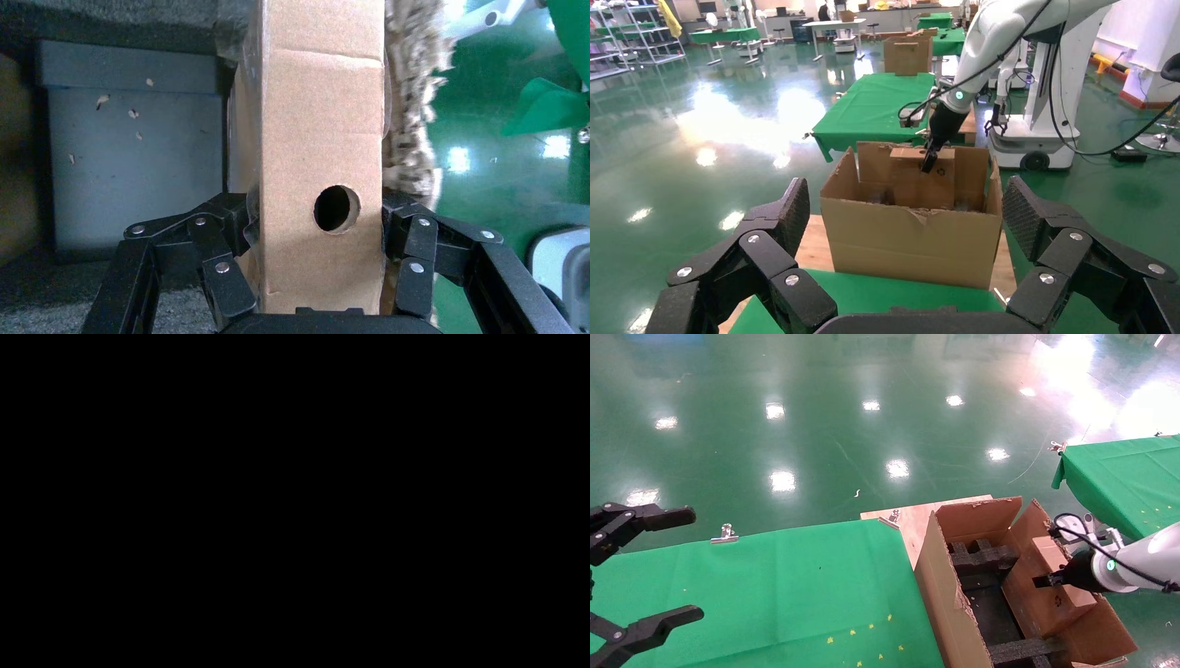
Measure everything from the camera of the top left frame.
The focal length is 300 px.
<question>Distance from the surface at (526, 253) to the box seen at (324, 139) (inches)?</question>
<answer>Approximately 64.5 inches.</answer>
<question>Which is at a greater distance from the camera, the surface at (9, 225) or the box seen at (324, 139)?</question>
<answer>The surface at (9, 225).</answer>
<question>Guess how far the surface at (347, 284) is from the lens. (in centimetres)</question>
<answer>Approximately 12.3 centimetres.</answer>
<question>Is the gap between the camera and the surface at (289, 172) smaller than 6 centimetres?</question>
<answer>Nope.</answer>
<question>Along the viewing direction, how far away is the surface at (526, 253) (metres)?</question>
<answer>Approximately 1.345 metres.</answer>
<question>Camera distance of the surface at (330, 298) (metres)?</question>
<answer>Approximately 0.121 metres.</answer>
